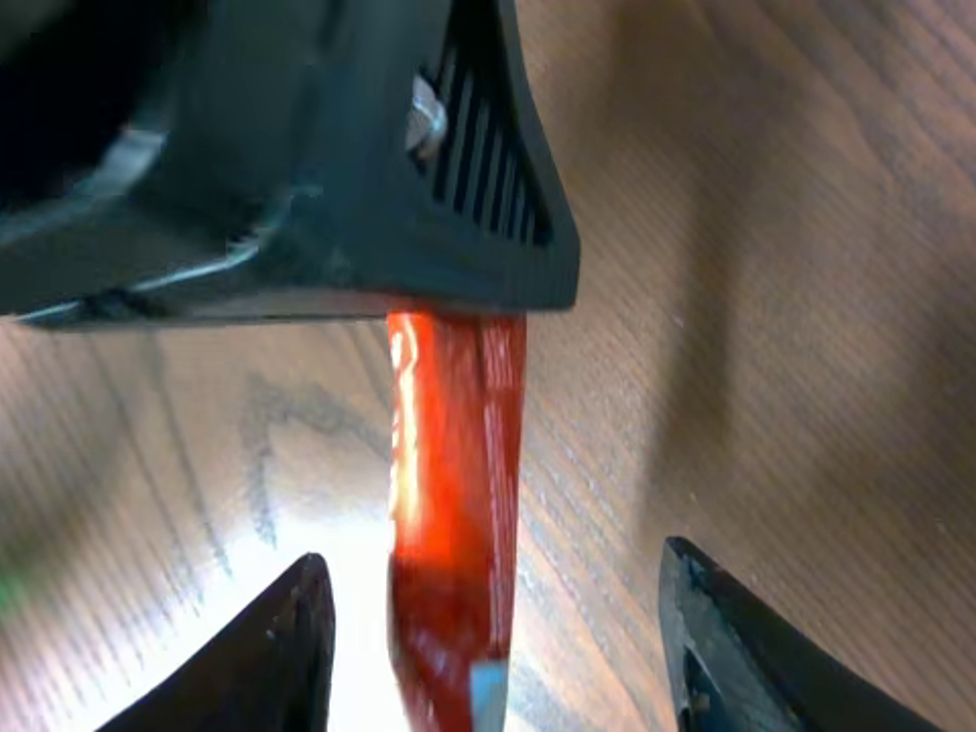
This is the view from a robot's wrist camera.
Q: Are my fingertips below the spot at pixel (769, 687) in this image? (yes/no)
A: No
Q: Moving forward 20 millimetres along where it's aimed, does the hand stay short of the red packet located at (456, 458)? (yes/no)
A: No
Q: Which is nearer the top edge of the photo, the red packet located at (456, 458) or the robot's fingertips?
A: The red packet located at (456, 458)
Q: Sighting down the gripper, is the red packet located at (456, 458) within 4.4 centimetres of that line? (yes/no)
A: Yes
